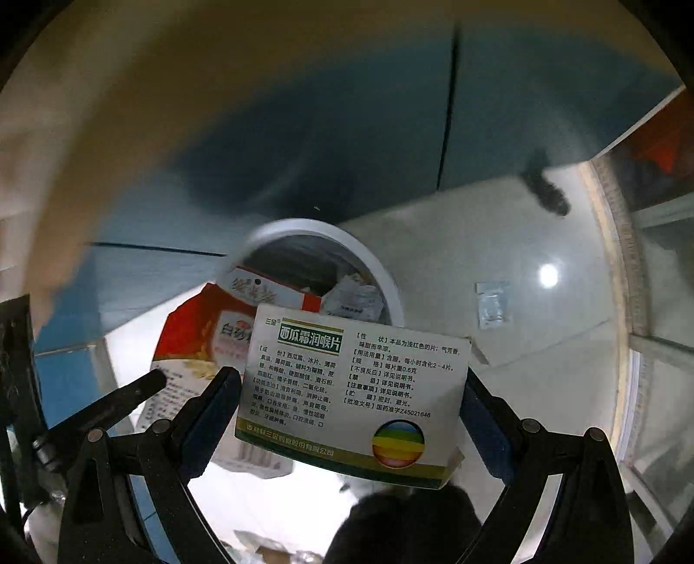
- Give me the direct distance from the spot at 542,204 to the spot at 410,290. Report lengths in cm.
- It comes to 33.6 cm.
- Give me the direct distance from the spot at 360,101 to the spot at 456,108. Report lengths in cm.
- It comes to 8.9 cm.
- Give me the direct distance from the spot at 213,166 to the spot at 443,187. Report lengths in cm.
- It comes to 38.5 cm.
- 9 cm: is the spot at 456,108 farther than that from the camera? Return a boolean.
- true
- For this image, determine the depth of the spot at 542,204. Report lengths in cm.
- The camera is 40.9 cm from the spot at 542,204.
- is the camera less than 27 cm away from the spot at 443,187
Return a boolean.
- false
